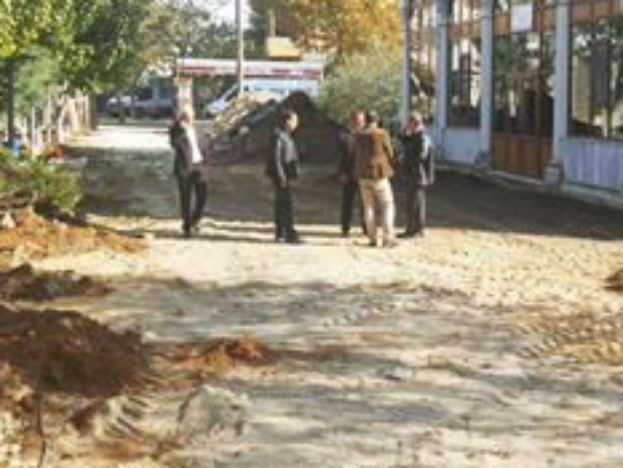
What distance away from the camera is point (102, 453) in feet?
20.6

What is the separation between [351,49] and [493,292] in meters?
31.5

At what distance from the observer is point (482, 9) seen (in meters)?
24.3

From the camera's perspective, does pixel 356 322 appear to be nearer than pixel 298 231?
Yes

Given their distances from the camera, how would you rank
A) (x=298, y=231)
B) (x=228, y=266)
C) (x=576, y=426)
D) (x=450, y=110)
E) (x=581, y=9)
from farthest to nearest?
(x=450, y=110) > (x=581, y=9) > (x=298, y=231) > (x=228, y=266) > (x=576, y=426)

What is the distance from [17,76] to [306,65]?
28.3m

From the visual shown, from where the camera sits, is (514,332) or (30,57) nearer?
(514,332)

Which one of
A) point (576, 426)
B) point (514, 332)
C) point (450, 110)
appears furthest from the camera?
point (450, 110)

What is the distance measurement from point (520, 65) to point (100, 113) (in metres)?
50.8

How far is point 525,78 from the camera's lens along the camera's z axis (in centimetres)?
2245

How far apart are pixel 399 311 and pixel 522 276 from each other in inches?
99.5

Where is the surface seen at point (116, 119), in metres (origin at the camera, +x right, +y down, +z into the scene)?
(-11.22, -6.78, 65.35)

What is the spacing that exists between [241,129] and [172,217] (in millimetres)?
13547

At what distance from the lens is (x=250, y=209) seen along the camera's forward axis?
19.0 meters

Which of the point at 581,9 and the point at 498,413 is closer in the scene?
the point at 498,413

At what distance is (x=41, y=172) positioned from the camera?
1679 cm

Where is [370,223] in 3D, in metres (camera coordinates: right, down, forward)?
(0.80, -0.14, 14.60)

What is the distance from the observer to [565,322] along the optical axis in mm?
9544

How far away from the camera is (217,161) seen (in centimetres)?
2992

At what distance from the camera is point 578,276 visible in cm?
1201

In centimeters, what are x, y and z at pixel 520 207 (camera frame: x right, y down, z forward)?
(371, -47, 1901)

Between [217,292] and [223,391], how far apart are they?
4.08 metres

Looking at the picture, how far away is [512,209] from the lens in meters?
18.7
